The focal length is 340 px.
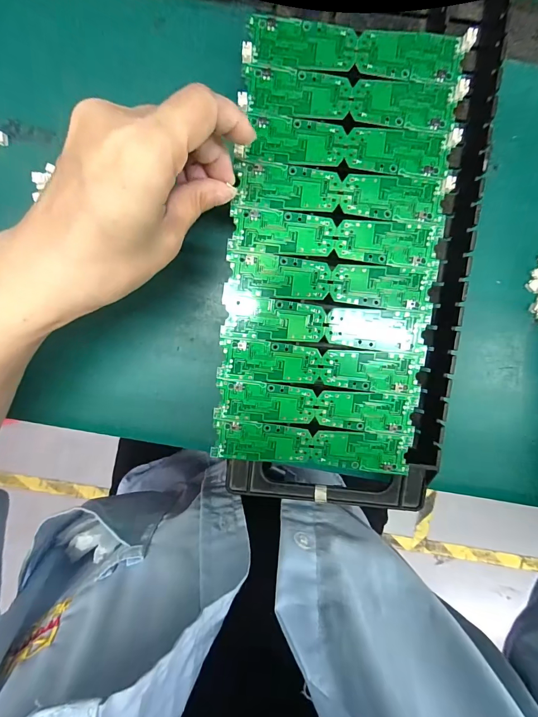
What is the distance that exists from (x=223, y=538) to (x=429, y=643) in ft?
0.382

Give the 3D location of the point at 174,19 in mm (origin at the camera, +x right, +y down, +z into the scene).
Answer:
(-63, -226, 230)

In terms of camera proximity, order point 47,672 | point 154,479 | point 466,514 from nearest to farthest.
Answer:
point 47,672
point 154,479
point 466,514

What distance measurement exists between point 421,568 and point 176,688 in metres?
1.275

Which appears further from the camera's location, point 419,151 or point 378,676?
point 419,151

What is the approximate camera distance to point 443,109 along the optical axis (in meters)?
0.198

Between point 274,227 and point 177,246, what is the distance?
0.205ft

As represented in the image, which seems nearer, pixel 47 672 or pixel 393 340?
pixel 47 672

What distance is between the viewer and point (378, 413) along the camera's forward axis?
0.712ft

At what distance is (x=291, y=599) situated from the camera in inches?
6.67

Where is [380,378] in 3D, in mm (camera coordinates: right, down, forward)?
(70, 13, 215)

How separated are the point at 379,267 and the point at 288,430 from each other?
11.4cm

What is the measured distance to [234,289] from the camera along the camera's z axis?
0.683ft

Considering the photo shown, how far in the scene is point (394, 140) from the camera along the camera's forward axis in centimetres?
20.0

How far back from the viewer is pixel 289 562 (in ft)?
0.619

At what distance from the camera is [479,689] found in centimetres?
15.5

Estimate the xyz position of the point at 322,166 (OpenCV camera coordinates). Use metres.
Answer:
(0.031, -0.112, 0.202)

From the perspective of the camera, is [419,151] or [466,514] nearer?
[419,151]

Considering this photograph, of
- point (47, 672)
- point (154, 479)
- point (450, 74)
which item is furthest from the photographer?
point (154, 479)

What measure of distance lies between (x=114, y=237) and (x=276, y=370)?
0.115 m

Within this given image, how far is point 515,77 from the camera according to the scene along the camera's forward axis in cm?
22.8

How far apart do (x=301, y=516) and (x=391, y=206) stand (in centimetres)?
20.4

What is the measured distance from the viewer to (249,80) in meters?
0.196
